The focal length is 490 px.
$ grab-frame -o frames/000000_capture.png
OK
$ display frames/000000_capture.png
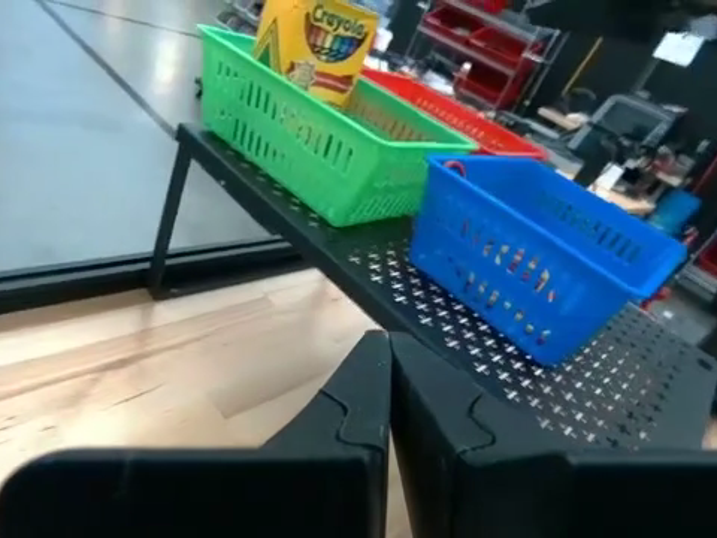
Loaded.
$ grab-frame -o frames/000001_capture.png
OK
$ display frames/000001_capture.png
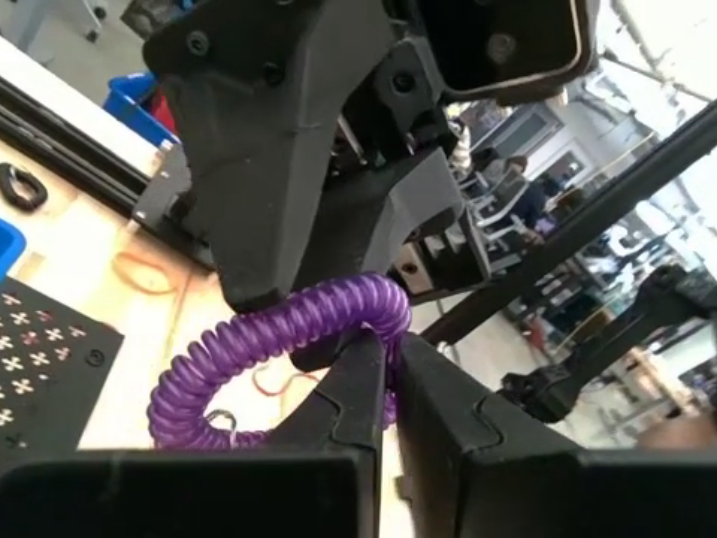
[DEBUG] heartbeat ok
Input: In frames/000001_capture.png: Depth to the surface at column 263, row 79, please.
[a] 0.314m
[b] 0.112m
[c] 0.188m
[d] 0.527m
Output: [b] 0.112m
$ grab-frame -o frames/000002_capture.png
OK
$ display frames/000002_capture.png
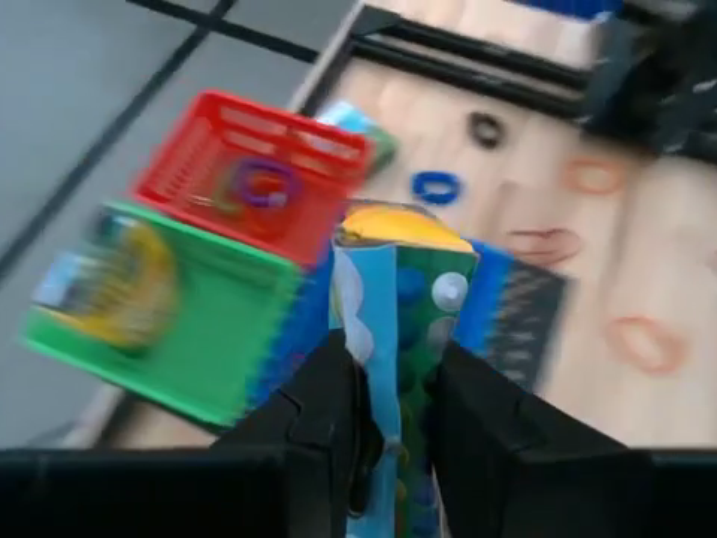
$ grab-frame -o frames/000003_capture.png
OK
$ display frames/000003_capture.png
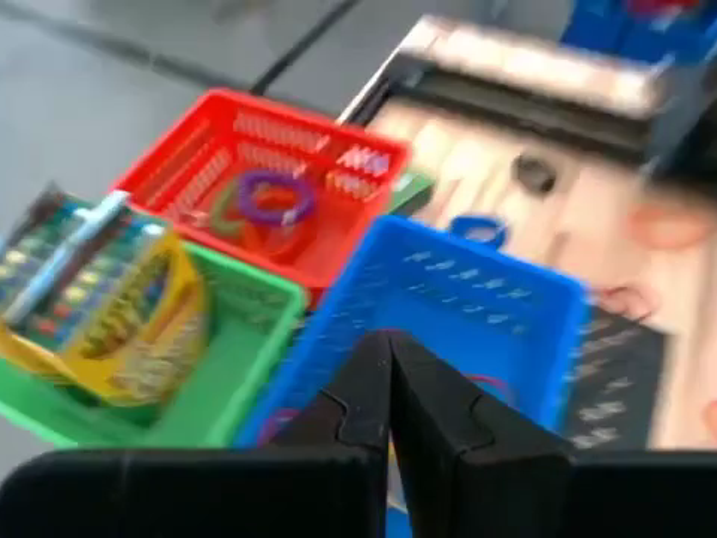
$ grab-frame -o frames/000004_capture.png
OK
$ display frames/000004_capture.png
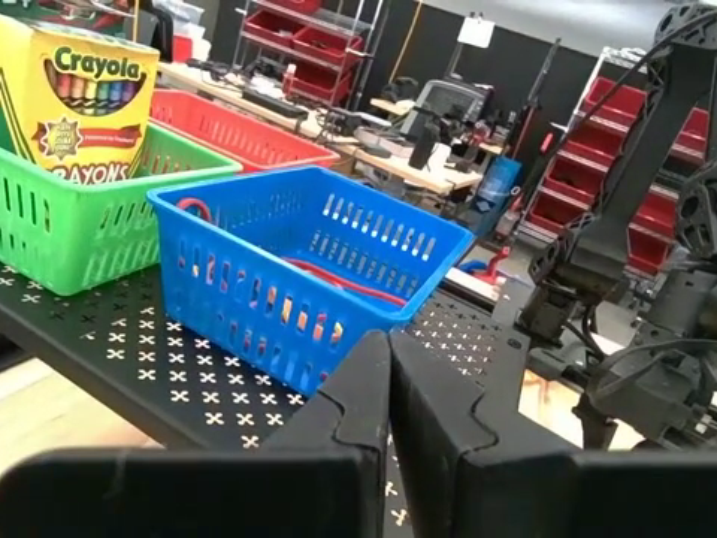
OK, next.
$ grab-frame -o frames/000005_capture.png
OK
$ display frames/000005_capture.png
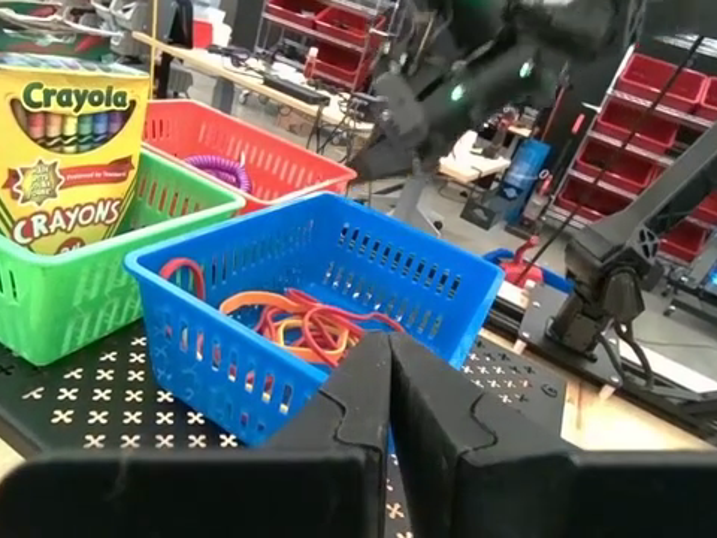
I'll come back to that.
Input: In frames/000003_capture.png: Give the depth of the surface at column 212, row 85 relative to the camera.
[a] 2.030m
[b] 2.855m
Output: [a] 2.030m
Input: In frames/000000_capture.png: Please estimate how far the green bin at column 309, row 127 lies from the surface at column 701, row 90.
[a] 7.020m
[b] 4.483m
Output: [b] 4.483m
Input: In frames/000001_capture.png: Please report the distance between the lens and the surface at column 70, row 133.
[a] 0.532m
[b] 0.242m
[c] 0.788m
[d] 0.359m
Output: [a] 0.532m
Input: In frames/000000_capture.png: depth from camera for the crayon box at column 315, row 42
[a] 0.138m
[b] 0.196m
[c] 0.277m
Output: [c] 0.277m
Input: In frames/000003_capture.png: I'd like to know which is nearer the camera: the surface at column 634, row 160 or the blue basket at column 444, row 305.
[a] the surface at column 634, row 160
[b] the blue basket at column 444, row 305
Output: [b] the blue basket at column 444, row 305
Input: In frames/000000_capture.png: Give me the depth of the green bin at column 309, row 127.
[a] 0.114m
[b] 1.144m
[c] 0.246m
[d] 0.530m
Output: [c] 0.246m
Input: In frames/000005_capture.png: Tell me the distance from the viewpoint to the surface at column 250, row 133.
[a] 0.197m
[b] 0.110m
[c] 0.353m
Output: [c] 0.353m
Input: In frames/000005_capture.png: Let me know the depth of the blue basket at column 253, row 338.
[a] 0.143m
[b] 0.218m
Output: [a] 0.143m
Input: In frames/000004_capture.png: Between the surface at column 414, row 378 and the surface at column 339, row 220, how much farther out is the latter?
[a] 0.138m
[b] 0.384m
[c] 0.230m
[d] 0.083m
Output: [c] 0.230m
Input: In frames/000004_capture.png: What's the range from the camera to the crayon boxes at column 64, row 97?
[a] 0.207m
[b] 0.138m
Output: [a] 0.207m
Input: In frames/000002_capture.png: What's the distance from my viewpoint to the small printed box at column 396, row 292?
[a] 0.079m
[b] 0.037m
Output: [a] 0.079m
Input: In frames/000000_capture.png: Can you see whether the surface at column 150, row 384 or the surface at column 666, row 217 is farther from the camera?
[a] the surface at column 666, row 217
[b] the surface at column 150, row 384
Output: [a] the surface at column 666, row 217
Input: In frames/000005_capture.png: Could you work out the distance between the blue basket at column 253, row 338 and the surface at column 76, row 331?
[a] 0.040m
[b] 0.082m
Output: [b] 0.082m
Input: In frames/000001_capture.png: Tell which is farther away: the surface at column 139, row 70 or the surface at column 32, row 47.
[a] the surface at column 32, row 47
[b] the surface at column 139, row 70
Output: [b] the surface at column 139, row 70
